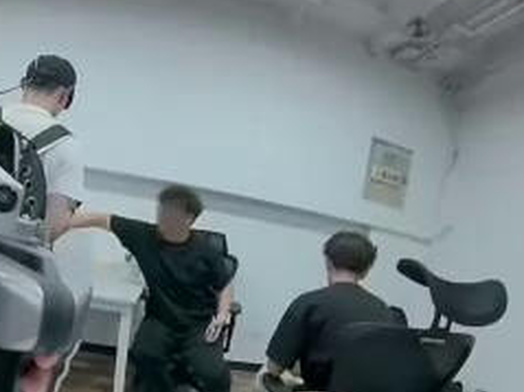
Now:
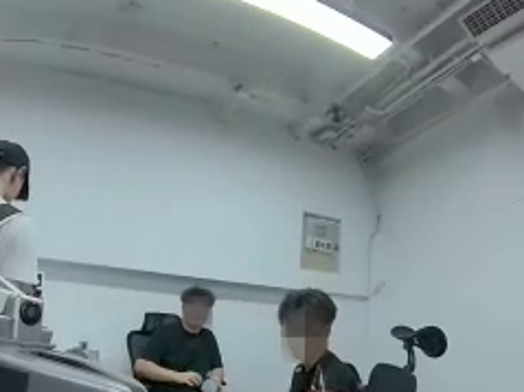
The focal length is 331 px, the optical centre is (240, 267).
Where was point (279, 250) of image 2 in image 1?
[341, 177]
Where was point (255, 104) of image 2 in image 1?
[327, 12]
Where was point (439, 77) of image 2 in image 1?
out of view
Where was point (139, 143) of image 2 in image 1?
[195, 50]
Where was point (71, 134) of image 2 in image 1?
[123, 41]
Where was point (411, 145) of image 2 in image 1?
[501, 77]
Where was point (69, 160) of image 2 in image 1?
[121, 68]
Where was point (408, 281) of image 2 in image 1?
[477, 229]
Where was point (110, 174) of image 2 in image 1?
[164, 82]
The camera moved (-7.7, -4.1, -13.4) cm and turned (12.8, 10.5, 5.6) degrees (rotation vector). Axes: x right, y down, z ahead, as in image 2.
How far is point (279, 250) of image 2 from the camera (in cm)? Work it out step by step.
Match in image 1: (341, 177)
Lens distortion: small
With the camera's turn undone = (341, 177) rotated by (-12.8, -10.5, -5.6) degrees = (270, 249)
Parallax in x = 270 - 279 = -9 px, too small to triangulate
Depth ≈ 309.8 cm
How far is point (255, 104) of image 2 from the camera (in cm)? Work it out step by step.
Match in image 1: (327, 12)
Lens distortion: too large to triangulate
Depth ≈ 299.6 cm
